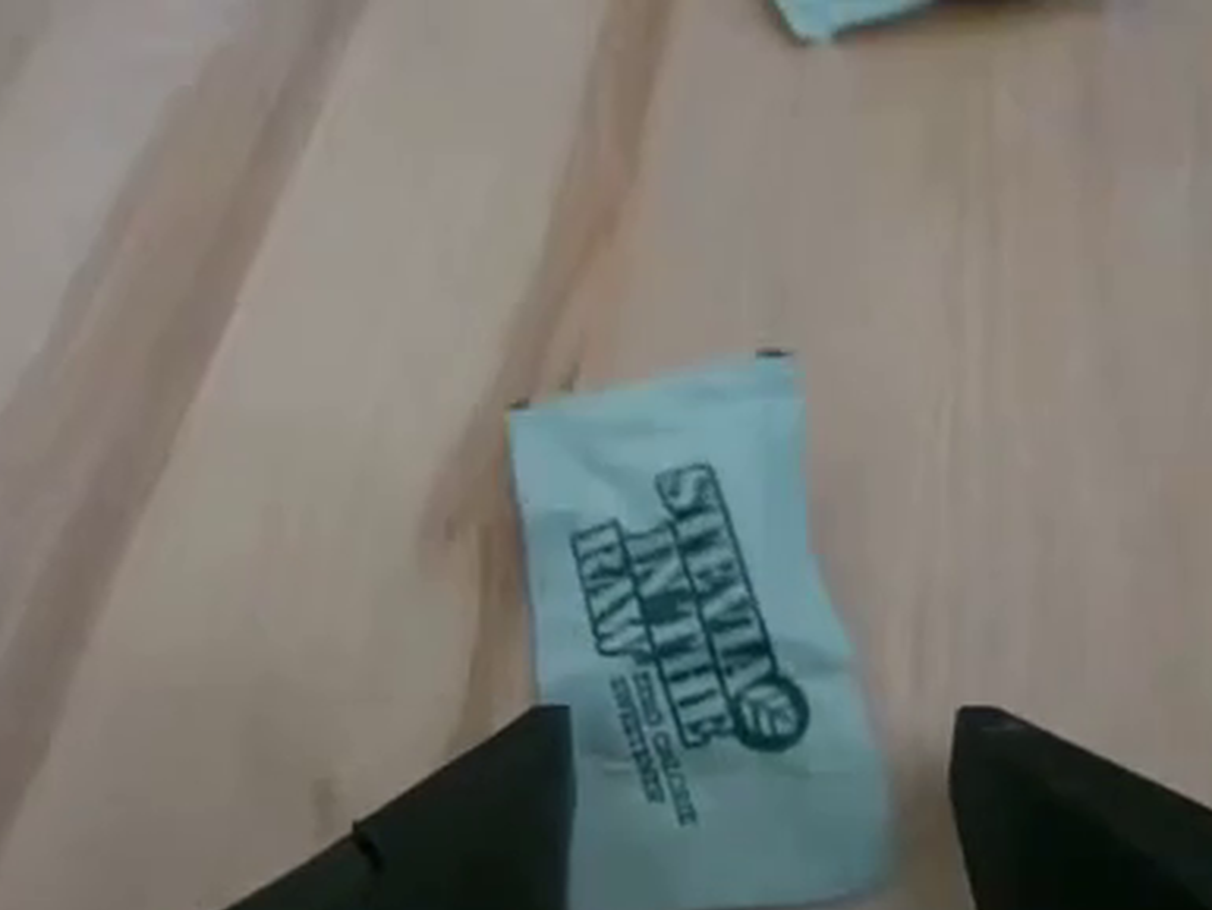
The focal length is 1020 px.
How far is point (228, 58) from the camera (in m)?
0.151
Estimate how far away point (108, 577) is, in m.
0.117
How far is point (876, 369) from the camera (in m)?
0.131
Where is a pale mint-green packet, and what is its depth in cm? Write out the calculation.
Pixel: (694, 643)
Edge pixels: (662, 379), (736, 909)
Size in pixels = √((736 − 662)² + (909 − 379)²) = 535 px
Physical size ≈ 6.4 cm
Depth = focal length × physical size ÷ size in pixels = 1020 × 6.4 ÷ 535 = 12.2 cm
